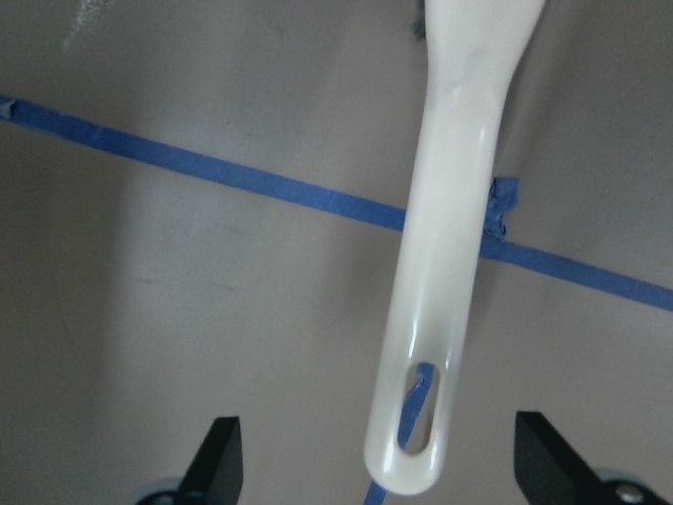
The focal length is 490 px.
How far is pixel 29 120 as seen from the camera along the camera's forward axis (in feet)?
0.65

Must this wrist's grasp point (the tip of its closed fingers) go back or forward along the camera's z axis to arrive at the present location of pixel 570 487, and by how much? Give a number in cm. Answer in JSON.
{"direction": "back", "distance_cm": 4.9}

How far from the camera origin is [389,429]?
0.19m

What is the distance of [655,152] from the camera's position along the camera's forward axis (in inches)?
8.12

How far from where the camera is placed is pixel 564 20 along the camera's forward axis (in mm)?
189

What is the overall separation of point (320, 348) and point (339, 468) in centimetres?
7.1

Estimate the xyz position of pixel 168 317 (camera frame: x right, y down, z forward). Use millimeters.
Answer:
(-78, 30, 226)

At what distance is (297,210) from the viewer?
0.21m

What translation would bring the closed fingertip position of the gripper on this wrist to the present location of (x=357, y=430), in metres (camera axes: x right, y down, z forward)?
(-0.003, 0.032, 0.087)

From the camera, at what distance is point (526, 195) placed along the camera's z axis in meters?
0.21

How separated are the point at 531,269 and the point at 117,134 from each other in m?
0.19

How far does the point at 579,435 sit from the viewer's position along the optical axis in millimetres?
251

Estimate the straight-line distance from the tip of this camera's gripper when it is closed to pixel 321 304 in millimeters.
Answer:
76

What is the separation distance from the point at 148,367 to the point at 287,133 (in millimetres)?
130

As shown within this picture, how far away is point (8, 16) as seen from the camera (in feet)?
0.61

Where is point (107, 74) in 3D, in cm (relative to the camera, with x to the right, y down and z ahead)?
(-9.1, -7.0, 19.2)

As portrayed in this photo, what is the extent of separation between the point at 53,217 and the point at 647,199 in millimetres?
258

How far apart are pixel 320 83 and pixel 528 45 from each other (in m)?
0.08

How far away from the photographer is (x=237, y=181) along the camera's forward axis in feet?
0.68

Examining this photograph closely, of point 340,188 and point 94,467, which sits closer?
point 340,188

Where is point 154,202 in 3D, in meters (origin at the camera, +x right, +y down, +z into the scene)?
(-0.079, -0.021, 0.209)

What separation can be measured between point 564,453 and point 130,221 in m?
0.18

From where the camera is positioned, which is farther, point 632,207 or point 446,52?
point 632,207

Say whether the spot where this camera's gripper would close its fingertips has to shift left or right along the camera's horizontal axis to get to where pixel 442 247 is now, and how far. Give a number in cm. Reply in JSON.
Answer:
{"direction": "right", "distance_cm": 2.3}

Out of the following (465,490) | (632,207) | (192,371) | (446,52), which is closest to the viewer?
(446,52)

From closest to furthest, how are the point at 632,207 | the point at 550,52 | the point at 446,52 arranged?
the point at 446,52 → the point at 550,52 → the point at 632,207

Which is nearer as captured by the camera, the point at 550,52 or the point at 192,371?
the point at 550,52
